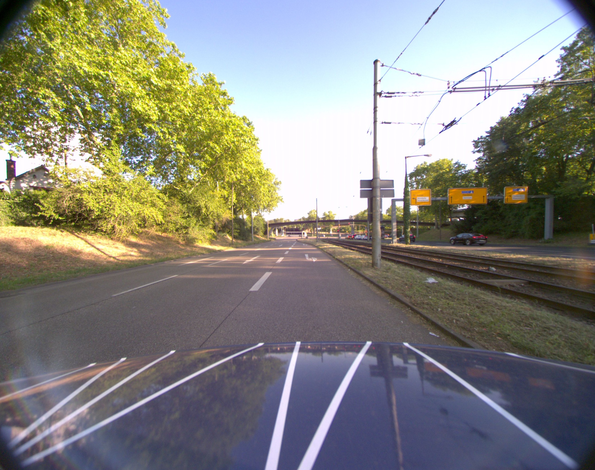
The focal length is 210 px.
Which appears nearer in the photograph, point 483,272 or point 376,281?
point 376,281

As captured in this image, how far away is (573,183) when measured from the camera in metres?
23.5

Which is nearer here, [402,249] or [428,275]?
[428,275]

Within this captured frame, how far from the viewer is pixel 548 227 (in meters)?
25.3

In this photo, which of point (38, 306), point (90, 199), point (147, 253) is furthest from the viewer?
point (147, 253)

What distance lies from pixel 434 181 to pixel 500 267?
42387mm

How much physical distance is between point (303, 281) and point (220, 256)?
12.5 metres

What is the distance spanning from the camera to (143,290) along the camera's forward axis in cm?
691

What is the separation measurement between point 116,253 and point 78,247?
1839mm

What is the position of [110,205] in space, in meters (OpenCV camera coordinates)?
(-12.56, -2.10, 13.95)

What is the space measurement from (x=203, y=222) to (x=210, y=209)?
544 centimetres

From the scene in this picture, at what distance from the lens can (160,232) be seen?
2316 centimetres

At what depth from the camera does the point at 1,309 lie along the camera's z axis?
542 cm

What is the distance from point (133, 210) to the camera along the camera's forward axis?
15.2 meters

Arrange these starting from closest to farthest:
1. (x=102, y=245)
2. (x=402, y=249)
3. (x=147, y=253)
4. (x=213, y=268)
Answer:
(x=213, y=268)
(x=102, y=245)
(x=147, y=253)
(x=402, y=249)

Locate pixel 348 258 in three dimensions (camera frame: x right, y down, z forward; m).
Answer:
(2.92, 1.25, 12.23)

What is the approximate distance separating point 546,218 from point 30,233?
47817 millimetres

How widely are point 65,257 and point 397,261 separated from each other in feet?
61.3

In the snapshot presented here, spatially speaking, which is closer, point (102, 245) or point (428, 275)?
point (428, 275)

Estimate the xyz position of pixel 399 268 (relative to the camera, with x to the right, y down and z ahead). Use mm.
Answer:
(4342, 1335, 9002)

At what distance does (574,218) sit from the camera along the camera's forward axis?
987 inches

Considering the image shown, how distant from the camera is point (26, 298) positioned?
645cm

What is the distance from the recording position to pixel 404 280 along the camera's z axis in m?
6.45
